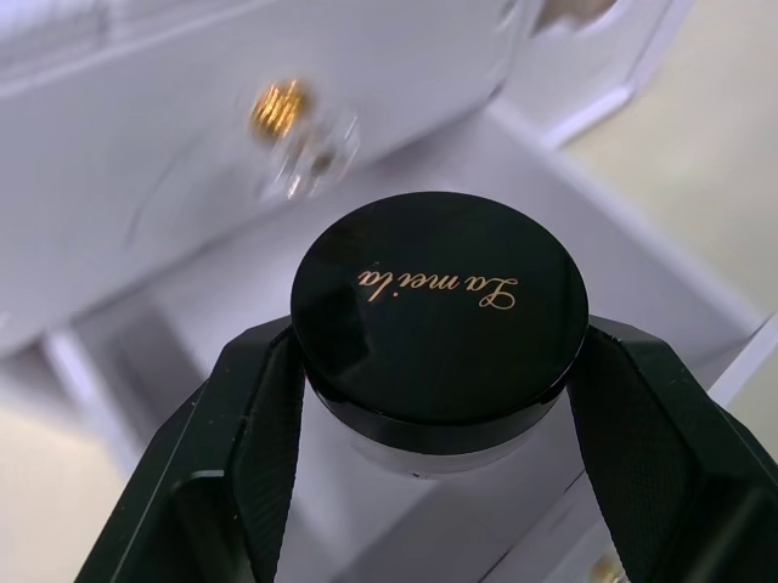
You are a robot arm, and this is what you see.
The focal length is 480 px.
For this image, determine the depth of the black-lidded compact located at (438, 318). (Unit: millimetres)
81 millimetres
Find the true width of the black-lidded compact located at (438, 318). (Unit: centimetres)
4.9 centimetres
